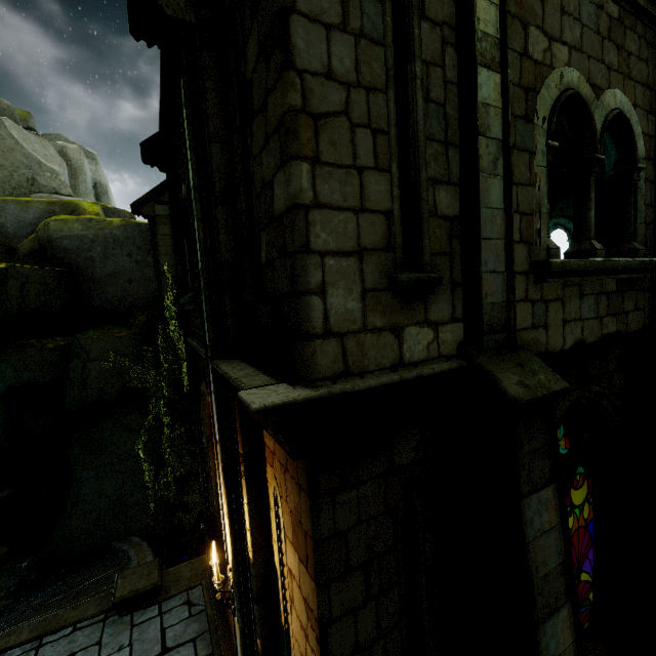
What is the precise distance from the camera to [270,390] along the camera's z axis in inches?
96.1

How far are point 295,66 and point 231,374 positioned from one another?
2438mm

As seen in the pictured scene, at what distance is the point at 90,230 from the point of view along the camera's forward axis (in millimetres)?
12633

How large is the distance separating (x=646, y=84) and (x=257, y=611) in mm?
8428

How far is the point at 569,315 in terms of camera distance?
12.1 feet

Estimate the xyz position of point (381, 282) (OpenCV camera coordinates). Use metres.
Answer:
(0.43, -0.37, 2.63)

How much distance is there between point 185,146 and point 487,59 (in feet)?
11.3

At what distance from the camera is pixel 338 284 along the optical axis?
245cm

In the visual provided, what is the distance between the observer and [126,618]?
6.74 m

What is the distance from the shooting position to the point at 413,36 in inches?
105

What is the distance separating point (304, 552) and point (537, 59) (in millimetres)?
5207

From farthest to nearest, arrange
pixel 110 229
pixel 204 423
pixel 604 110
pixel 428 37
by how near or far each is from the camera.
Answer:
1. pixel 110 229
2. pixel 204 423
3. pixel 604 110
4. pixel 428 37

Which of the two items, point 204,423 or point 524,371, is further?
point 204,423

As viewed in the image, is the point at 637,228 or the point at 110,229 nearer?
the point at 637,228

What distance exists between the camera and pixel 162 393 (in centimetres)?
1199

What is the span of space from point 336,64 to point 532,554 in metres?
4.25

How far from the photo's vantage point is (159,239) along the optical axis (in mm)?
10641

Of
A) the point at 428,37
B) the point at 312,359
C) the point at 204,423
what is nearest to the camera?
the point at 312,359

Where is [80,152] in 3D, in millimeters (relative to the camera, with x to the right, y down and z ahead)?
(-17664, -12544, 23406)

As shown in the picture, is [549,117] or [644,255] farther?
[644,255]

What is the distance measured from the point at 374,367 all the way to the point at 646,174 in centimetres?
488

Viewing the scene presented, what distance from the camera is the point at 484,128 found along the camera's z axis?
9.69 feet

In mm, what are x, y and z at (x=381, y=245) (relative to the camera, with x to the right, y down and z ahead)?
(429, -657, 2613)
